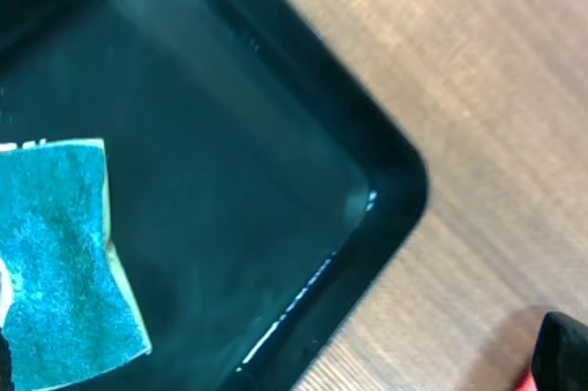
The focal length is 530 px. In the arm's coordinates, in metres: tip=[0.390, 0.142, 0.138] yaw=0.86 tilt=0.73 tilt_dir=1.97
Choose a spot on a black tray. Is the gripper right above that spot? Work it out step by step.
Black tray: pixel (143, 49)
Where the gripper would land: (145, 291)
Offset right in the image ≈ -0.007 m
Offset up in the image ≈ 0.109 m
Image right, in the arm's axes = (cos(yaw), sin(yaw)) = (cos(0.86), sin(0.86)) = (0.652, 0.758)
Image up, in the arm's axes = (-sin(yaw), cos(yaw)) = (-0.758, 0.652)
Move = offset right × image right + offset up × image up = -0.007 × (0.652, 0.758) + 0.109 × (-0.758, 0.652) = (-0.087, 0.066) m
New position = tip + move = (0.390, 0.142) + (-0.087, 0.066) = (0.303, 0.208) m
Distance to move = √((-0.087)² + 0.066²) = 0.109 m
Lined up (within 0.02 m)? 0.109 ≥ 0.02, so no
